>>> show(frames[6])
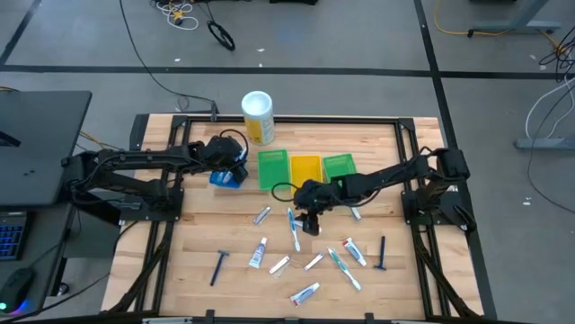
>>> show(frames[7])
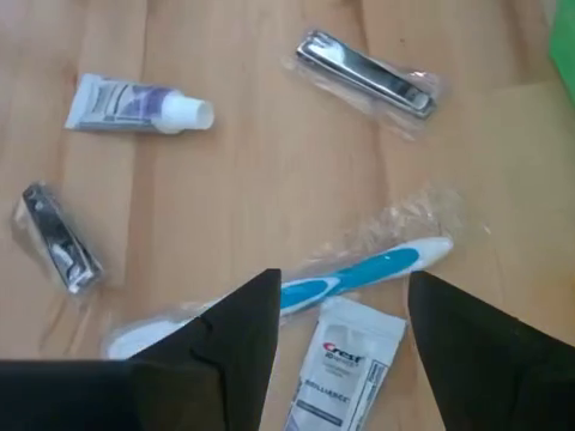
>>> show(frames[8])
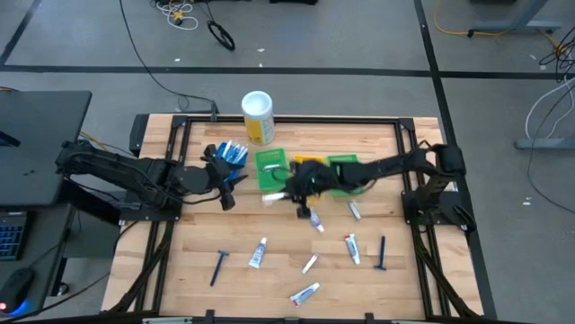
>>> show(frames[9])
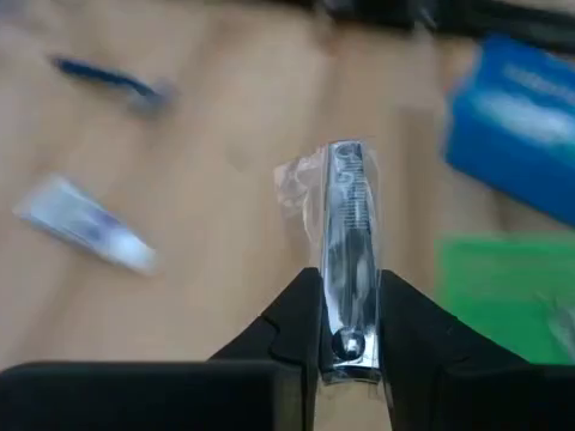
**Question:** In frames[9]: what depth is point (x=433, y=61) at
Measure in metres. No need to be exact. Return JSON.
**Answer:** {"answer_m": 0.38}

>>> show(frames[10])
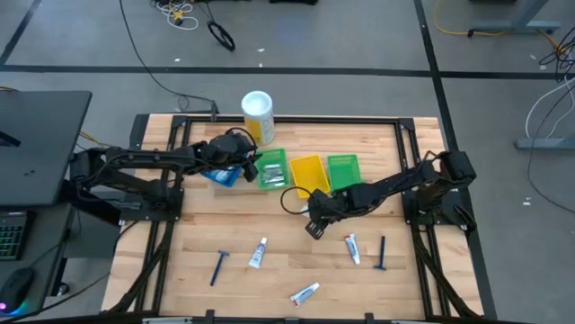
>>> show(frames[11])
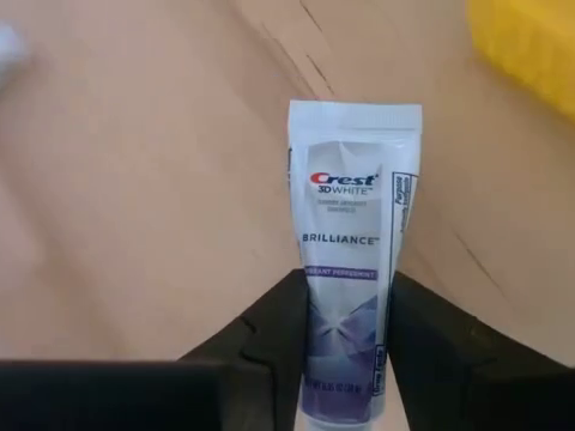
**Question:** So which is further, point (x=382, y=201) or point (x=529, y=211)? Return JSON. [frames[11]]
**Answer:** {"answer": "point (x=529, y=211)"}

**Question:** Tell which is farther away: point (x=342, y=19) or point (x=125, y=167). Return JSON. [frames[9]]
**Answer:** {"answer": "point (x=342, y=19)"}

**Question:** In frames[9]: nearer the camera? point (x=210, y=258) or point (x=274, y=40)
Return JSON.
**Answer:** {"answer": "point (x=210, y=258)"}

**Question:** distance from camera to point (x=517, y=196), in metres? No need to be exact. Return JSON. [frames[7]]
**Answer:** {"answer_m": 0.17}

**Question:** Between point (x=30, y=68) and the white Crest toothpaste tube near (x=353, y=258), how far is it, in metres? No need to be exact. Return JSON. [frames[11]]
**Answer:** {"answer_m": 0.19}

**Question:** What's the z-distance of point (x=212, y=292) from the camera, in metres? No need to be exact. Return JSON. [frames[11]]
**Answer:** {"answer_m": 0.16}

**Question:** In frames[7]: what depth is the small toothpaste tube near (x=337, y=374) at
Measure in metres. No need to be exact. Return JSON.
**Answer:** {"answer_m": 0.16}

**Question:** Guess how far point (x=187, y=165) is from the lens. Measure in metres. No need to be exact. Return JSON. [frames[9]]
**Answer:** {"answer_m": 0.29}

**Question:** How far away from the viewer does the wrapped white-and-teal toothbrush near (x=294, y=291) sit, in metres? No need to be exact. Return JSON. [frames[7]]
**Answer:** {"answer_m": 0.18}

